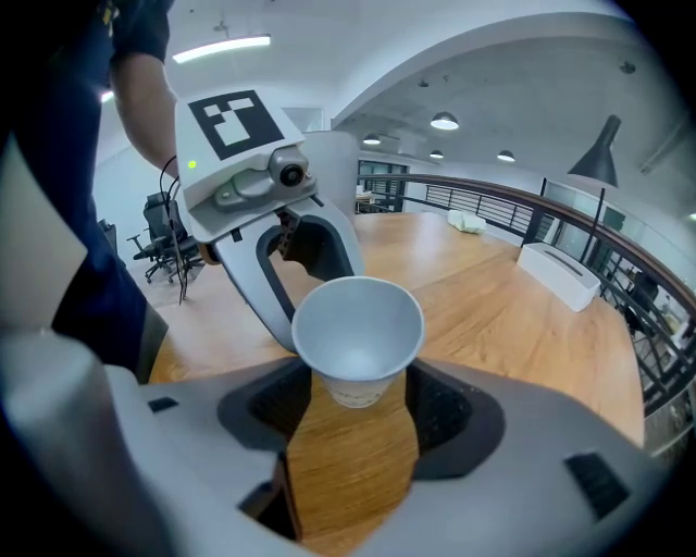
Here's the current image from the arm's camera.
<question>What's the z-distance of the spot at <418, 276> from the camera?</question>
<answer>approximately 0.287m</answer>
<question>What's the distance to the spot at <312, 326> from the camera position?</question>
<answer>approximately 0.103m</answer>
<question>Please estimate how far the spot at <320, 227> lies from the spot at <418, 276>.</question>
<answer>approximately 0.215m</answer>
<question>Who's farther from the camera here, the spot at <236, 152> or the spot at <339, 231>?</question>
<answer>the spot at <339, 231></answer>
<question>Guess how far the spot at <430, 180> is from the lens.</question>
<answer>approximately 1.173m</answer>
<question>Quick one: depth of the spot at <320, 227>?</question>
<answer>approximately 0.132m</answer>
